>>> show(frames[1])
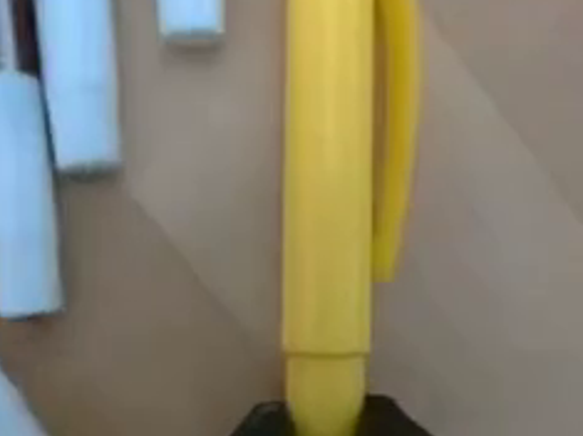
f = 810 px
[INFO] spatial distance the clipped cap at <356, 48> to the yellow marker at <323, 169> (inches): 0.6
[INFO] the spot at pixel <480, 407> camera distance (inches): 3.9
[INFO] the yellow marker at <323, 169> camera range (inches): 3.6
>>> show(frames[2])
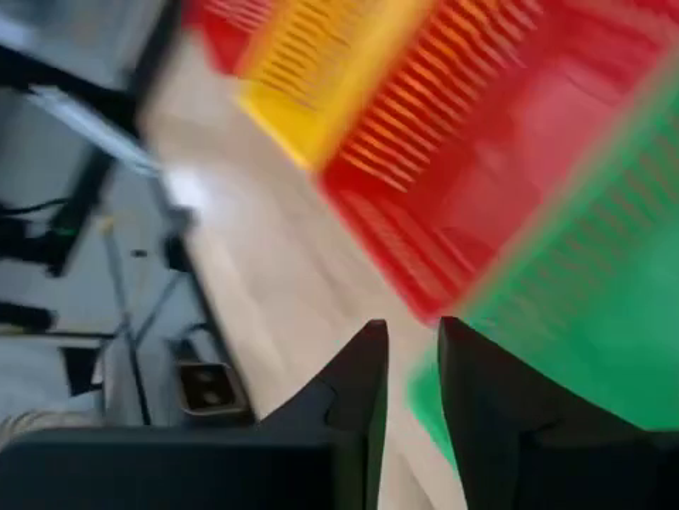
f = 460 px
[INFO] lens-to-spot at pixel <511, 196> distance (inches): 8.5
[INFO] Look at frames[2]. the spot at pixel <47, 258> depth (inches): 26.4
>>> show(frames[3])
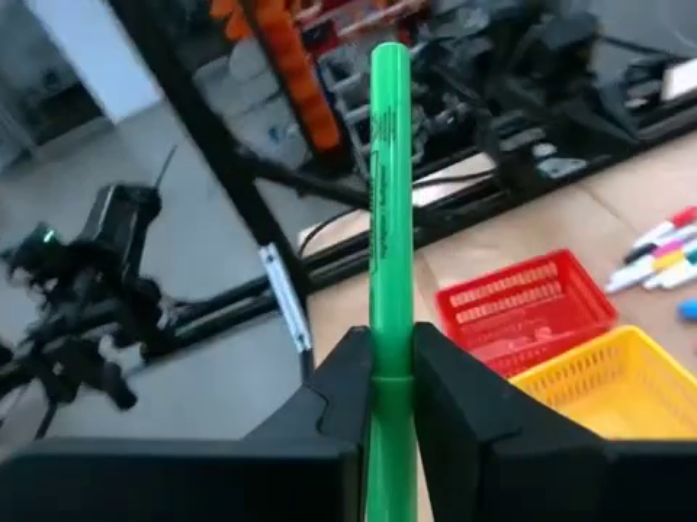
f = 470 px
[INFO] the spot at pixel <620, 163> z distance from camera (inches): 26.0
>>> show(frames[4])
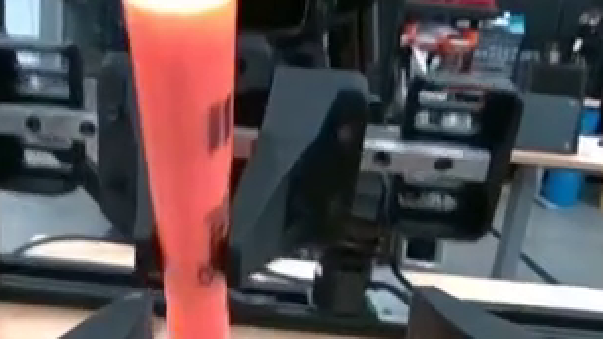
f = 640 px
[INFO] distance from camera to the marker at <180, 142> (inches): 4.6
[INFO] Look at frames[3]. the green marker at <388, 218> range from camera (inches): 3.8
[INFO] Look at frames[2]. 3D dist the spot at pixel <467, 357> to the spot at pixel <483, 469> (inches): 0.7
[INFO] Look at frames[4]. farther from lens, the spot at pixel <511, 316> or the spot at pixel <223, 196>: spot at pixel <511, 316>
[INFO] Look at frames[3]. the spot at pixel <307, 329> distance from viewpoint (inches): 24.8
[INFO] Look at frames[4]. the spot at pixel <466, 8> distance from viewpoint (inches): 87.4
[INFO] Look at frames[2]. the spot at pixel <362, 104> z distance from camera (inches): 8.9
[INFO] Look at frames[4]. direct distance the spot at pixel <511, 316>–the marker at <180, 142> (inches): 24.9
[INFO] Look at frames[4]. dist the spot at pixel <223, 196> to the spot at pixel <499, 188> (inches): 4.6
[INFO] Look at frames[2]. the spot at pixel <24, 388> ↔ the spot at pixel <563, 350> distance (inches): 98.0
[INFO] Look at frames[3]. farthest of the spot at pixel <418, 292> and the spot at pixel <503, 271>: spot at pixel <418, 292>
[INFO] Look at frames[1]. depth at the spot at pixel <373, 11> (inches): 3.8
